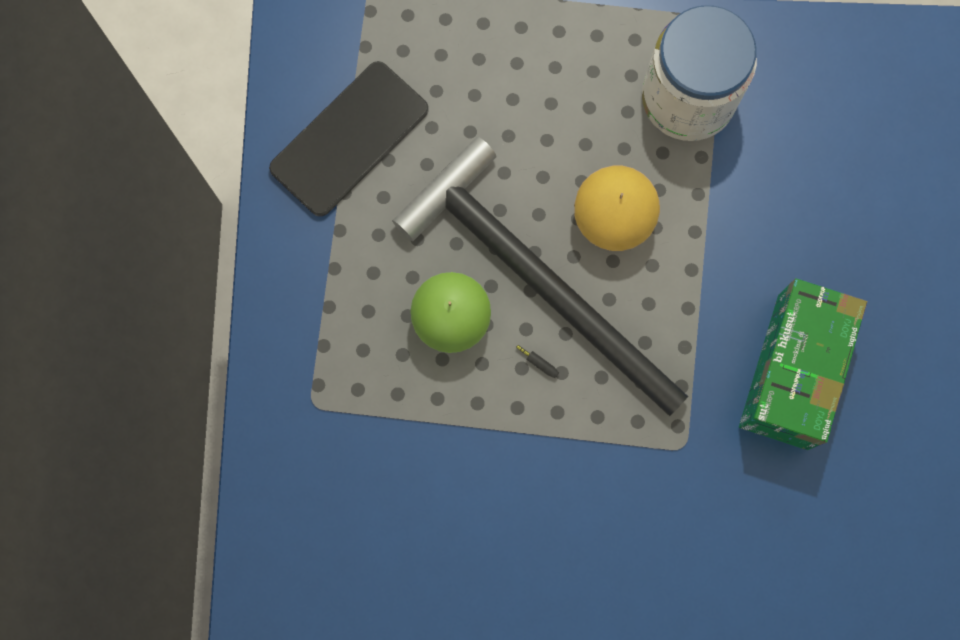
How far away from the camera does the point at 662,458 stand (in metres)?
1.200

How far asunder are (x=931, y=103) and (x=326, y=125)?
567 mm

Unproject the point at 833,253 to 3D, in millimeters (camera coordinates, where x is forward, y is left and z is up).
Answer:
(1236, -325, 61)

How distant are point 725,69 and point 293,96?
40.3 cm

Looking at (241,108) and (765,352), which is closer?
(765,352)

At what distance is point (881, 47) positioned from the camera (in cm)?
127.4

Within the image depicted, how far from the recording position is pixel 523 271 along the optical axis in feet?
3.961

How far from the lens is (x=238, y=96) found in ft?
7.018

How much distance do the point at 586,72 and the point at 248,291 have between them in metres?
0.376

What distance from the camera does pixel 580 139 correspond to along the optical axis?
4.116 ft

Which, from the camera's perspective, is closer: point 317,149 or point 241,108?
point 317,149

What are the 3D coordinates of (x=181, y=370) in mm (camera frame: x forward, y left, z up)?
(1860, 413, -70)

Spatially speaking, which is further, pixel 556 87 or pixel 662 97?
pixel 556 87

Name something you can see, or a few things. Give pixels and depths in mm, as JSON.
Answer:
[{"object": "phone", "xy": [349, 138], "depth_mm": 1246}, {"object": "jar", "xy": [699, 72], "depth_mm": 1143}]

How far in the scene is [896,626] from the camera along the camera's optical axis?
1.172 meters

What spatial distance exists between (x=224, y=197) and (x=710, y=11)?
1.128m

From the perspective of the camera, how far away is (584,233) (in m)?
1.198

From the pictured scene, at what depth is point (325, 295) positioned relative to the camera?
122.6 centimetres
